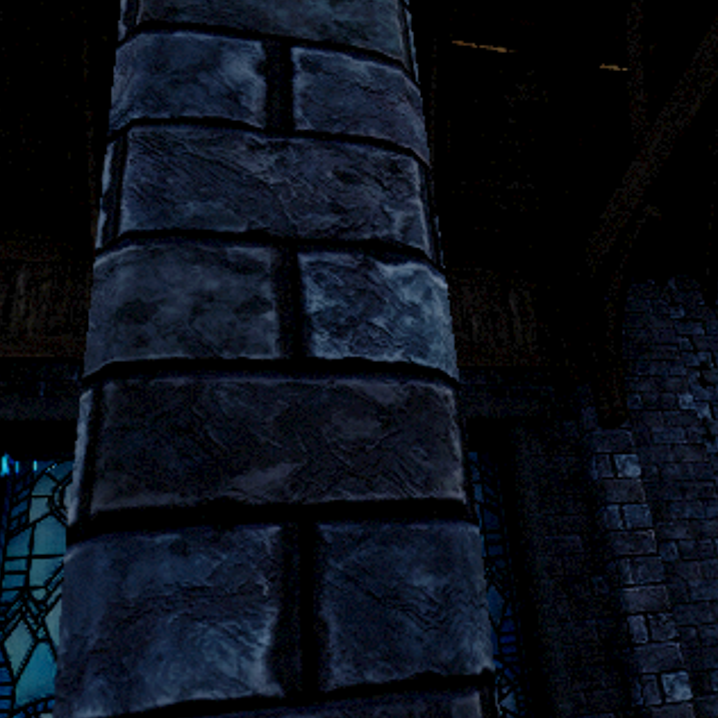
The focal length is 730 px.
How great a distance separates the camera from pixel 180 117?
118 cm

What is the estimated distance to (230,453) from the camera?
91cm

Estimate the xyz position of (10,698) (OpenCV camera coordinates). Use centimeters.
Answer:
(-238, 239, 542)

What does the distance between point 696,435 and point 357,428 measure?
653cm

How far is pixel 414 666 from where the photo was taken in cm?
80

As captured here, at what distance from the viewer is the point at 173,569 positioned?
2.72 ft

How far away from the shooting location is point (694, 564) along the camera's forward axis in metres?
5.88

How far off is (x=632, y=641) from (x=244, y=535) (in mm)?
5584

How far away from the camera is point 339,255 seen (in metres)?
1.08

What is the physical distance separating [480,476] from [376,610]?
19.5 feet

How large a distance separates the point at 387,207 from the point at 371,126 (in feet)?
0.54

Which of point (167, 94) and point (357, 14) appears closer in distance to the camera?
point (167, 94)

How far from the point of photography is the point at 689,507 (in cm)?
616

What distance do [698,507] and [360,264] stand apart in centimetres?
615

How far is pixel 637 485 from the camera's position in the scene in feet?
20.2

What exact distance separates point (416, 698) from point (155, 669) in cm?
27

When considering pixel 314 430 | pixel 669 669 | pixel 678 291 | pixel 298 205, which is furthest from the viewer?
pixel 678 291

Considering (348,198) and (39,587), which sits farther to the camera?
(39,587)

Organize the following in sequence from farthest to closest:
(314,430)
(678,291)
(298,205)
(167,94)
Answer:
(678,291) > (167,94) > (298,205) > (314,430)

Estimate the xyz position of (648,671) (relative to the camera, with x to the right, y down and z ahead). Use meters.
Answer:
(2.31, 2.52, 5.31)

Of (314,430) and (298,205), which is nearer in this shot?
(314,430)

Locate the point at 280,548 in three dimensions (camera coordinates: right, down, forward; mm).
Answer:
(-86, 221, 850)

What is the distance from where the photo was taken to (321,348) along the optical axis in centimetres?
99
